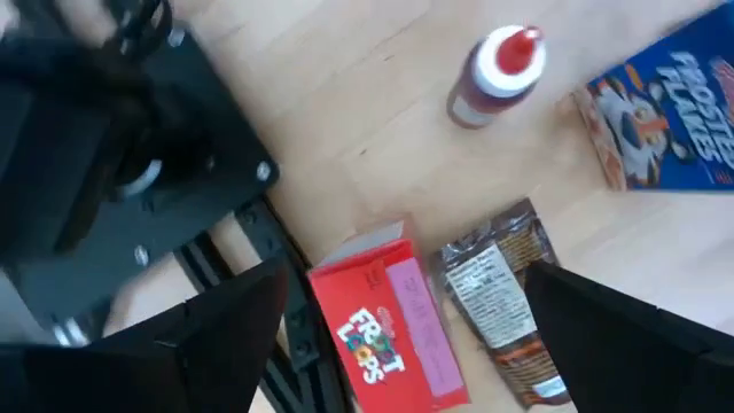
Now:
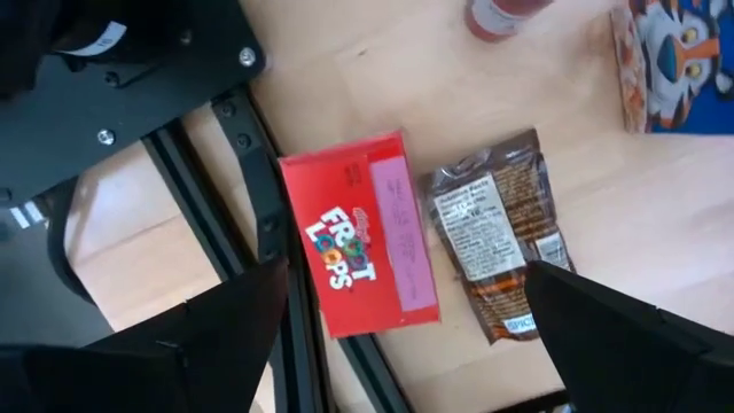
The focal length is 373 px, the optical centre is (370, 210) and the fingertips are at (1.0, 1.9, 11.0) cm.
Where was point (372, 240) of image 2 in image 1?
[397, 334]
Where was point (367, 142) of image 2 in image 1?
[382, 249]
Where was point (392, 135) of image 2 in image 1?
[402, 239]
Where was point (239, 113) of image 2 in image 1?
[259, 219]
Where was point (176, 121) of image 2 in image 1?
[203, 233]
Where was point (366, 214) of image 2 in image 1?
[389, 312]
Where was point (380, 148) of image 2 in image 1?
[393, 253]
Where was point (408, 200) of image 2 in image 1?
[424, 294]
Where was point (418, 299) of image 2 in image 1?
[446, 383]
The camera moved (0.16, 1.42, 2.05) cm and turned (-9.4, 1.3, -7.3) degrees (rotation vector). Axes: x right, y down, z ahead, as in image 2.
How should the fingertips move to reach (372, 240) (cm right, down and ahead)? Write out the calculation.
Match in image 1: (397, 334)
Lens distortion: small
Corrected for the turn = (397, 334) rotated by (9.4, -1.3, 7.3) degrees = (376, 271)
Disparity in y = 271 - 240 = 31 px
Pixels from centre = 271 - 210 = 61 px
Depth = (focal length * move down - pixels from centre * move ahead) / disparity = (373 * 1.42 - 61 * 2.05) / 31 = (529.66 - 125.05) / 31 = 404.61 / 31 = 13.1 cm
Right of the camera = (x - centre x) * depth / focal length = (372 - 370) * 13.1 / 373 = 0.1 cm
Down from the camera = (y - centre y) * depth / focal length = (240 - 210) * 13.1 / 373 = 1.1 cm
Offset = (right, down, depth) - fingertips = (0.1, 1.1, 13.1) - (1.0, 1.9, 11.0) = (-0.9, -0.8, 2.1) cm
Between the fingers? no
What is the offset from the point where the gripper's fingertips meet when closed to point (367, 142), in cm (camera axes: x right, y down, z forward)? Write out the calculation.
Match in image 1: (382, 249)
Lens distortion: small
Corrected for the turn = (382, 249) rotated by (9.4, -1.3, 7.3) degrees = (372, 188)
Disparity in y = 188 - 142 = 46 px
Pixels from centre = 188 - 210 = -22 px
Depth = (focal length * move down - pixels from centre * move ahead) / disparity = (373 * 1.42 - (-22) * 2.05) / 46 = (529.66 - (-45.1)) / 46 = 574.76 / 46 = 12.5 cm
Right of the camera = (x - centre x) * depth / focal length = (367 - 370) * 12.5 / 373 = -0.1 cm
Down from the camera = (y - centre y) * depth / focal length = (142 - 210) * 12.5 / 373 = -2.3 cm
Offset = (right, down, depth) - fingertips = (-0.1, -2.3, 12.5) - (1.0, 1.9, 11.0) = (-1.1, -4.2, 1.5) cm
Between the fingers? no
